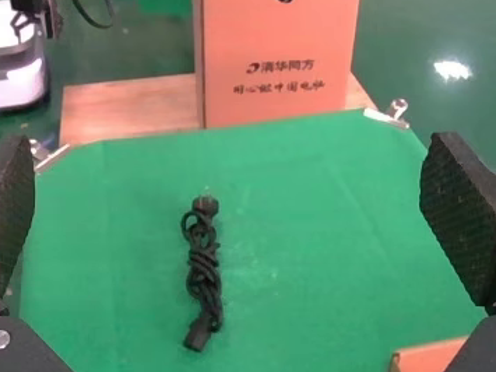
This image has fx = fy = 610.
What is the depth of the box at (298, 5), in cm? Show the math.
Physical span ~ 41.4 cm
Edge pixels: (200, 10), (358, 3)
Apparent span = sqrt((358 - 200)**2 + (10 - 3)**2) = 158 px
Depth = focal length * physical span / apparent span = 610 * 41.4 / 158 = 159.8 cm
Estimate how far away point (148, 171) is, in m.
0.92
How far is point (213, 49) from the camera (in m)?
1.65
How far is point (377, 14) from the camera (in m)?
2.76
